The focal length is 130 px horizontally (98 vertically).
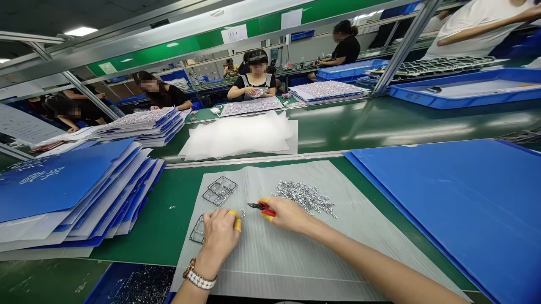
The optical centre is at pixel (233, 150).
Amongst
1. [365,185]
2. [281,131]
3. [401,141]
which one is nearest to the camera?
[365,185]

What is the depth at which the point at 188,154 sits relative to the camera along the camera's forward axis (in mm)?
712

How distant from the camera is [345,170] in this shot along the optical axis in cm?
46.3

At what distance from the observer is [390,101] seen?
2.856ft

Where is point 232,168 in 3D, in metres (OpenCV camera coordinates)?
(-0.003, 0.102, 0.557)

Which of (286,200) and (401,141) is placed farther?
(401,141)

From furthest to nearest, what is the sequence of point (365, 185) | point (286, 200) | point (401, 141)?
1. point (401, 141)
2. point (365, 185)
3. point (286, 200)

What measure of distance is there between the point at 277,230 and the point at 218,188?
239mm

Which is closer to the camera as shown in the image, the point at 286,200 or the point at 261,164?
the point at 286,200

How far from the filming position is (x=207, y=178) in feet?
1.770

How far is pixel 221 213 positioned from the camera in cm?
33.0

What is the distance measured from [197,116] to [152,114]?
1.327 feet

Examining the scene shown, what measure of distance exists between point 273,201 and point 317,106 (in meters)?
1.082

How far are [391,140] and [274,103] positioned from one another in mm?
1029

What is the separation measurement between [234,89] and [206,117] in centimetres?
44.4

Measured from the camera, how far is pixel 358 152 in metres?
0.496

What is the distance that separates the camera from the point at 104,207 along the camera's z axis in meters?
0.374

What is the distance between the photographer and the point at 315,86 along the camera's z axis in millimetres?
1143

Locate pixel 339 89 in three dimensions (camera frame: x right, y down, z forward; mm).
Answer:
(804, -600, 984)

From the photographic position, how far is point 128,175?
0.470 meters

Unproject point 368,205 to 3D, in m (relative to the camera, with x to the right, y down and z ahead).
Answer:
(0.370, 0.202, 0.356)

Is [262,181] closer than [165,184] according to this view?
Yes

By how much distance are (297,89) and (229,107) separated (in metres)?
0.651
